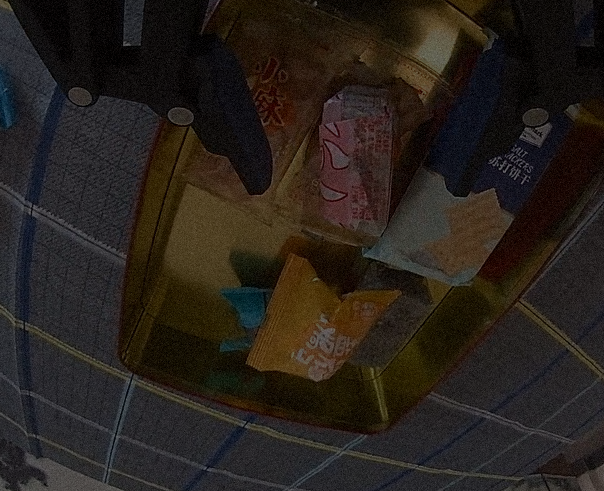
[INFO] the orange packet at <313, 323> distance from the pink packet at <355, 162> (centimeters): 8
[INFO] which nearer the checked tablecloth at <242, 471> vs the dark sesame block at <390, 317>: dark sesame block
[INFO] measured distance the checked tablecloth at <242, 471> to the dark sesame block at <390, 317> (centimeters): 27
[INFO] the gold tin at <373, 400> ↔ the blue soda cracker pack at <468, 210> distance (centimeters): 15
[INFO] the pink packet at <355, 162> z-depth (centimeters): 12
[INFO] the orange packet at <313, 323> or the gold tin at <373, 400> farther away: gold tin
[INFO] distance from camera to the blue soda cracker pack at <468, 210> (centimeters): 16
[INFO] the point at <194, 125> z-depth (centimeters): 9
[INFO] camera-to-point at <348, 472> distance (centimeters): 34
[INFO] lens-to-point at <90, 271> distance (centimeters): 21
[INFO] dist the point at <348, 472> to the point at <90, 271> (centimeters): 32
